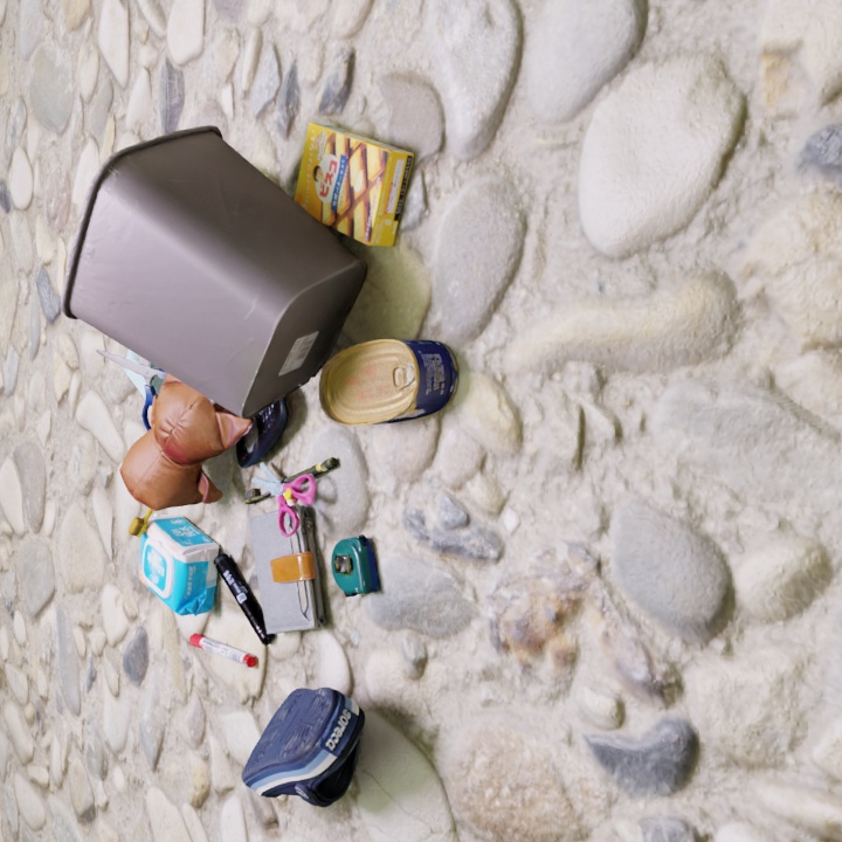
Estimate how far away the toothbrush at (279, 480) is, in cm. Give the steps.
Edge pixels: (244, 494), (339, 458)
Actual span across the view ≈ 10.9 cm
Span in the image = √((339 - 244)² + (494 - 458)²) = 102 px
Focal length ≈ 1070 px
Distance = focal length · actual span / span in the image = 1070 · 10.9 / 102 = 114.3 cm
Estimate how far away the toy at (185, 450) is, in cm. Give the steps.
Edge pixels: (208, 398), (151, 509)
Actual span across the view ≈ 14.3 cm
Span in the image = √((208 - 151)² + (509 - 398)²) = 125 px
Distance = focal length · actual span / span in the image = 1070 · 14.3 / 125 = 122.4 cm
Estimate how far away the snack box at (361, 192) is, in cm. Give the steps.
Edge pixels: (298, 169), (405, 194)
Actual span across the view ≈ 10.4 cm
Span in the image = √((405 - 298)² + (194 - 169)²) = 110 px
Distance = focal length · actual span / span in the image = 1070 · 10.4 / 110 = 101.2 cm
